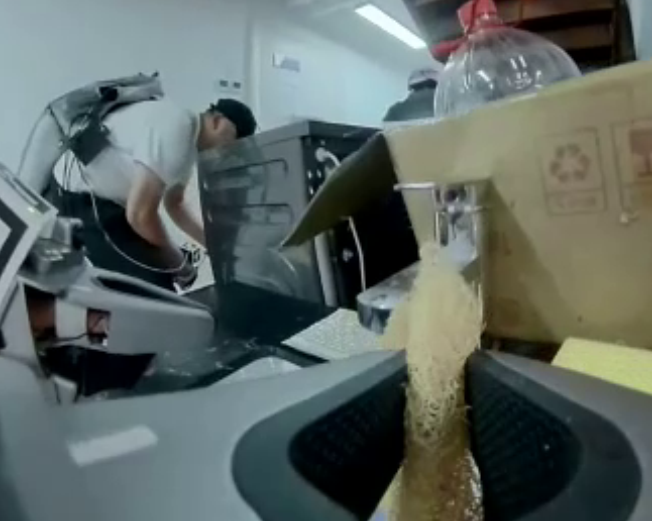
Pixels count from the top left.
Nearer to camera: the yellow sponge seen at x=614, y=368, or the tan sponge seen at x=443, y=396? Use a full sentence.
=> Out of the yellow sponge seen at x=614, y=368 and the tan sponge seen at x=443, y=396, closest to the camera is the tan sponge.
In this picture, how far from the camera is the spot at pixel x=505, y=106? Use a full sentence.
=> Looking through the camera, the spot at pixel x=505, y=106 is about 18.7 cm away.
Give me the range from the camera to the spot at pixel x=604, y=273. Use a full sentence.
=> The spot at pixel x=604, y=273 lies at roughly 18.2 cm from the camera.
what is distance of the spot at pixel x=370, y=37 to the camera
Use a full sentence.
=> Seen from the camera, the spot at pixel x=370, y=37 lies at a depth of 299.3 cm.
In this image, is the spot at pixel x=582, y=318 over 36 cm away from the camera?
=> No.
Now determine: the spot at pixel x=374, y=301 or the spot at pixel x=208, y=198, which is farther from the camera? Use a full sentence.
=> Between the spot at pixel x=374, y=301 and the spot at pixel x=208, y=198, the object deeper in the scene is the spot at pixel x=208, y=198.
From the viewpoint of this shot, is the spot at pixel x=200, y=25 under 96 cm away?
=> No.
how far is the yellow sponge seen at x=614, y=368 from the spot at pixel x=604, y=273 in real life
Use a full sentence.
=> The spot at pixel x=604, y=273 and the yellow sponge seen at x=614, y=368 are 8.0 cm apart.
